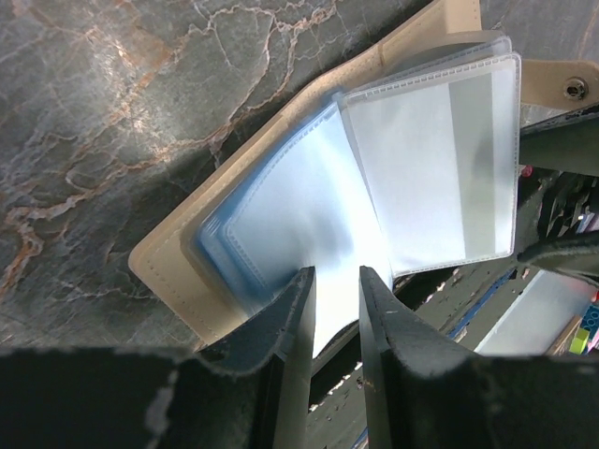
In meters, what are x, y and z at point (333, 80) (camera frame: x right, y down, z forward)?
(0.011, -0.046, 0.129)

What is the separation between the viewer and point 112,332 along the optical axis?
11.7cm

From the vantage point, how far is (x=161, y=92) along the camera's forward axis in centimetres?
10.2

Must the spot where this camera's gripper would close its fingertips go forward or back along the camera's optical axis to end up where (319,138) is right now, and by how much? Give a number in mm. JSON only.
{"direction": "back", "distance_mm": 22}

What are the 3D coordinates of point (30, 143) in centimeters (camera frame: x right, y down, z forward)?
(-5.5, -1.7, 9.0)

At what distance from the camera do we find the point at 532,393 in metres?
0.03

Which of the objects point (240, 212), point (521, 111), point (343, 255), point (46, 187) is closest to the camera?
point (46, 187)

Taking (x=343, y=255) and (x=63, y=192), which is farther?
(x=343, y=255)

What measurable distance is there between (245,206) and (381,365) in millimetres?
65

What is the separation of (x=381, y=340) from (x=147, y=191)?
70 millimetres

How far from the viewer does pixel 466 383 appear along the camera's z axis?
0.03 metres

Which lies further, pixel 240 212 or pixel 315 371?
pixel 315 371

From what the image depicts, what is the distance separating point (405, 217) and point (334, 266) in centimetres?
3.4

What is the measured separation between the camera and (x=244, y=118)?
4.65 inches

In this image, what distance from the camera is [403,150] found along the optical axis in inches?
5.26

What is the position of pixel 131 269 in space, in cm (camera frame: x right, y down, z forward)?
(-4.4, 1.2, 11.3)

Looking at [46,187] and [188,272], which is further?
[188,272]

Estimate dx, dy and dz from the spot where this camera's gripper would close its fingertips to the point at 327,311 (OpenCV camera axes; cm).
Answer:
(-0.2, 1.7, 1.6)

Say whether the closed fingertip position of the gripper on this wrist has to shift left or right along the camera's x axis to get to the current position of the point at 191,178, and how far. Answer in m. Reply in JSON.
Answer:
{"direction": "left", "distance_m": 0.043}

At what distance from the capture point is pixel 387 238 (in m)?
0.17

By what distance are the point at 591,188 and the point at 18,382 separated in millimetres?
443

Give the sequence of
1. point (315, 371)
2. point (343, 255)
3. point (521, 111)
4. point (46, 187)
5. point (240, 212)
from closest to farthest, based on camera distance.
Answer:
1. point (46, 187)
2. point (240, 212)
3. point (343, 255)
4. point (315, 371)
5. point (521, 111)

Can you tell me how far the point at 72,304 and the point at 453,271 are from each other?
0.21 meters

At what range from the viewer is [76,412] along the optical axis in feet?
0.11

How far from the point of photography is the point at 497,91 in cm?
11.3

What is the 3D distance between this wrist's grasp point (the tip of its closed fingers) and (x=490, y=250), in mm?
66

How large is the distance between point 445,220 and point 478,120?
0.143ft
